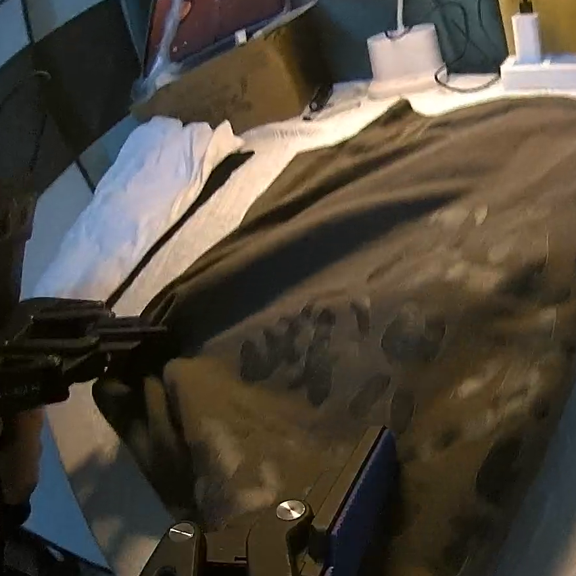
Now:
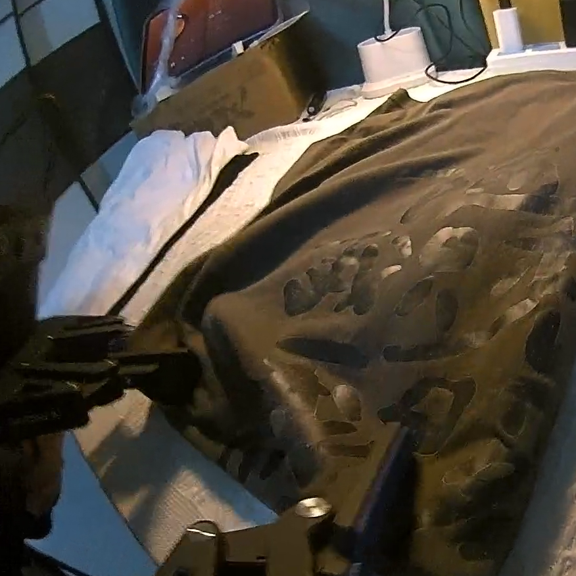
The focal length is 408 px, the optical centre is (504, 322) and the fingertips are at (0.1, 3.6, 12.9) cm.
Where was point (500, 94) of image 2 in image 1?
[503, 118]
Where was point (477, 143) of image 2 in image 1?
[469, 178]
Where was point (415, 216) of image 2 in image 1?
[384, 274]
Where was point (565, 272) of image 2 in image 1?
[537, 384]
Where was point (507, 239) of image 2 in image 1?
[476, 333]
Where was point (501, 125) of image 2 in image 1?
[498, 159]
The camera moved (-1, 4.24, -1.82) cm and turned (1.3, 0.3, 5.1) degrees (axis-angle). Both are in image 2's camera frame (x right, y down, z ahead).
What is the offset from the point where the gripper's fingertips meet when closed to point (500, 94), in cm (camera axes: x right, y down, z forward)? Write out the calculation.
Same point in image 1: (503, 118)
Lens distortion: too large to triangulate
Estimated depth: about 27.7 cm
Right of the camera: about -0.3 cm
Down from the camera: about -17.4 cm
Offset = (right, down, depth) - fingertips = (-0.3, -17.4, 27.7) - (0.1, 3.6, 12.9) = (-0.4, -21.0, 14.8) cm
Would the fingertips close on that exact spot? no
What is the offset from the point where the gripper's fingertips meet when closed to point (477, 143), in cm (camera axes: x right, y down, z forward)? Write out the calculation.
Same point in image 1: (469, 178)
Lens distortion: too large to triangulate
Estimated depth: about 23.1 cm
Right of the camera: about -1.7 cm
Down from the camera: about -10.9 cm
Offset = (right, down, depth) - fingertips = (-1.7, -10.9, 23.1) - (0.1, 3.6, 12.9) = (-1.8, -14.5, 10.2) cm
Would the fingertips close on that exact spot? no
